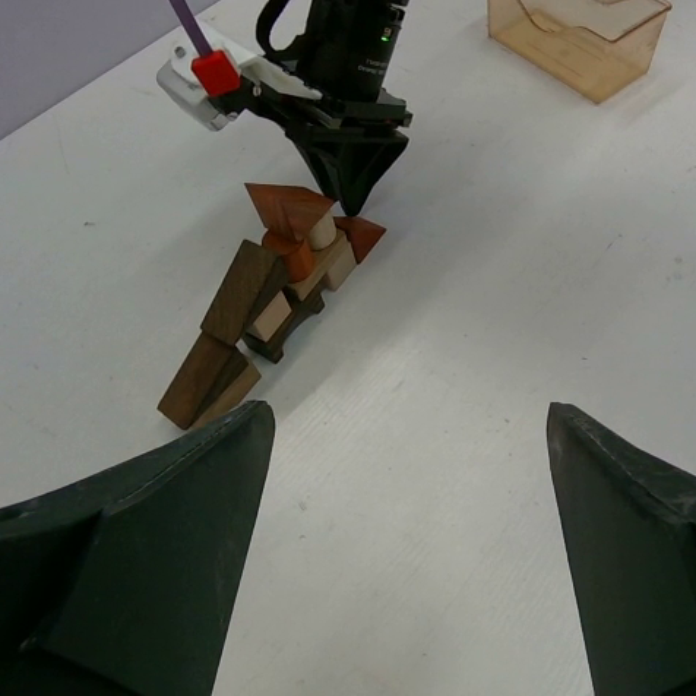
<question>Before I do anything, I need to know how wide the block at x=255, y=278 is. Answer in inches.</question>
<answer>1.3</answer>
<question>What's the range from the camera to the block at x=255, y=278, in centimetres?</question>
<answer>36.0</answer>
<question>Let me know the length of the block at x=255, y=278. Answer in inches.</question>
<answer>2.5</answer>
